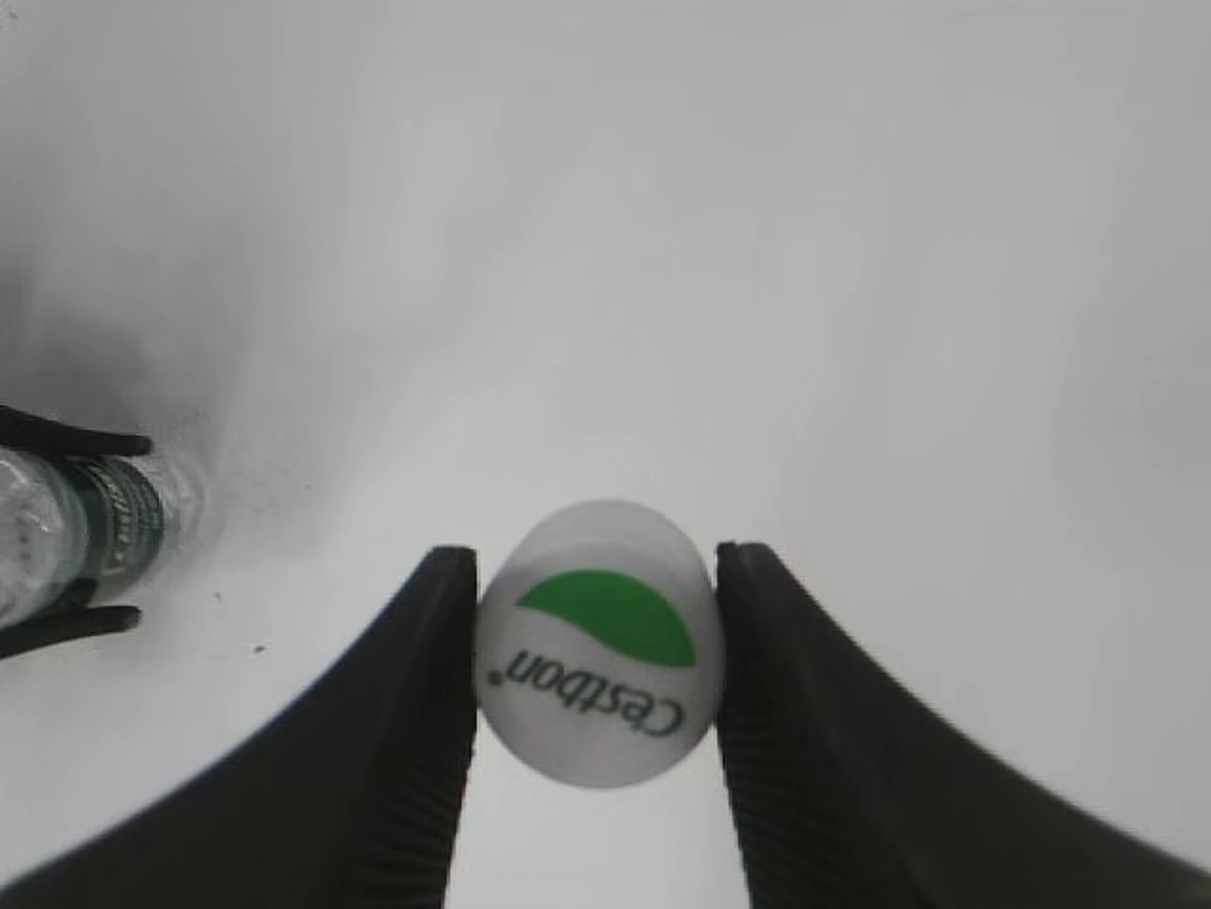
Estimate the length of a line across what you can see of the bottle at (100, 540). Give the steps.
Physical span ≈ 4.8 cm
Endpoints: (100, 457), (100, 601)
Apparent span = 601 - 457 = 144 px
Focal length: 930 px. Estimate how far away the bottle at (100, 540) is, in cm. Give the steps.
Depth = focal length × physical span / apparent span = 930 × 4.8 / 144 = 31.0 cm
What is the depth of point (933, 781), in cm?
7.0
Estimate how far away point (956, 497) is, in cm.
37.1
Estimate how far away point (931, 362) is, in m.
0.37
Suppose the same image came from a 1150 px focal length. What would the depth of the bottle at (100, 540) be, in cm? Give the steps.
Depth = focal length × physical span / apparent span = 1150 × 4.8 / 144 = 38.3 cm
